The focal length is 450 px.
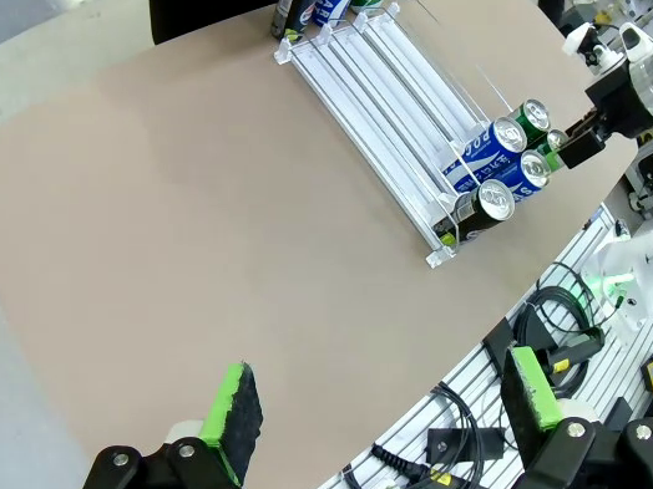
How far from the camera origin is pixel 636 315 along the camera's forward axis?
0.851 m

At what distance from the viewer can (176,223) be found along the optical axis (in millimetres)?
514

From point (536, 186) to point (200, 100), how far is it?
1.469ft

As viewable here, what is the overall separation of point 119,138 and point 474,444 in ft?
2.331

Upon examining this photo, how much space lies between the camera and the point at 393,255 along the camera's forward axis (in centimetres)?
58.7

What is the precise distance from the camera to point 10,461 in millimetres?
998

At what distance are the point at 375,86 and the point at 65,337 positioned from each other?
54.5 cm

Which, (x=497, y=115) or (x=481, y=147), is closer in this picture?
(x=481, y=147)

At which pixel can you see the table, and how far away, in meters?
(173,213), 0.516 meters

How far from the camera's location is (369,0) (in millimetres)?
658

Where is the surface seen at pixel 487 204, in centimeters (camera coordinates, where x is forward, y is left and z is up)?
(49.9, -18.7, 4.6)

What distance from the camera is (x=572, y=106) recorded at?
2.672ft

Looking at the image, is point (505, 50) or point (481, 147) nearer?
point (481, 147)

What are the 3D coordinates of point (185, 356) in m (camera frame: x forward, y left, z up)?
(0.476, 0.158, -0.125)

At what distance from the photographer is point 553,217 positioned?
0.700 metres

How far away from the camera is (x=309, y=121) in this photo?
0.604 m

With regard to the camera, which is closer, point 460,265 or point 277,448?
point 277,448

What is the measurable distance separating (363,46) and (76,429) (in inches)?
26.21
